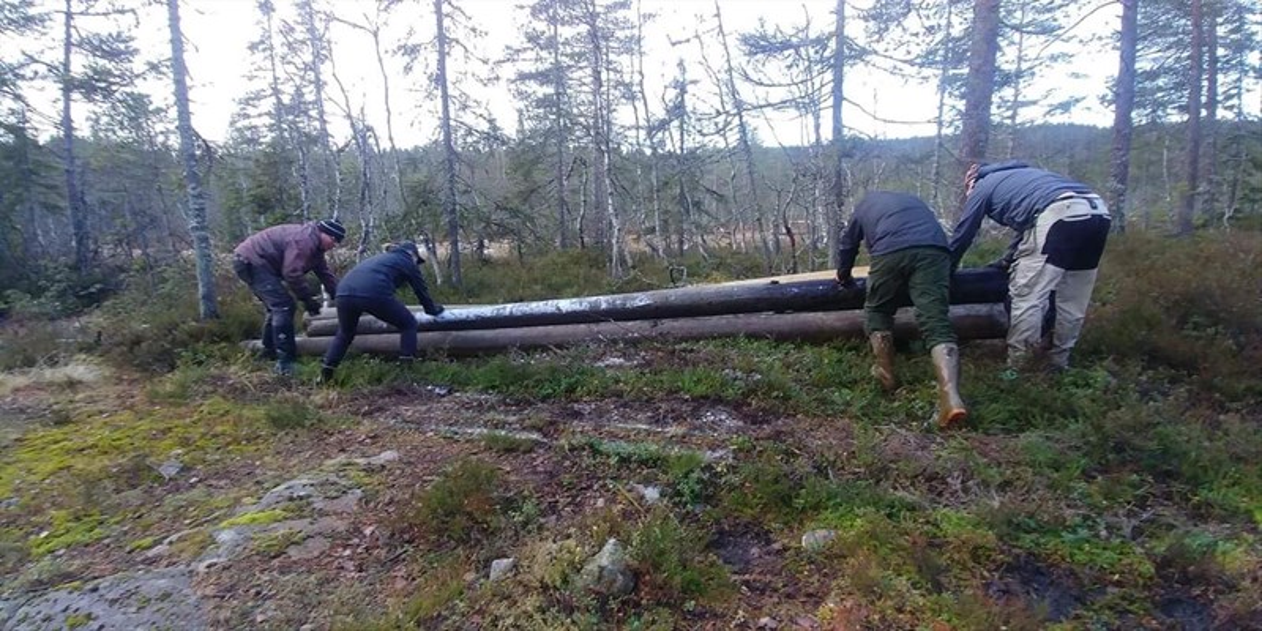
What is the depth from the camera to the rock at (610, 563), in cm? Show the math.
Opposite edges: (611, 538), (611, 595)
Actual size parallel to the image plane: about 28.1 cm
Size in the image = 595 - 538 = 57 px
Focal length: about 630 px
Distance from the camera = focal length * actual size / size in the image = 630 * 28.1 / 57 = 310.6 cm
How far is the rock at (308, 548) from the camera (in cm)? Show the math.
Opposite edges: (287, 555), (330, 541)
Actual size parallel to the image plane: about 26.5 cm
Size in the image = sqrt((330 - 287)^2 + (555 - 541)^2) = 45 px
Distance from the camera = focal length * actual size / size in the image = 630 * 26.5 / 45 = 371.0 cm
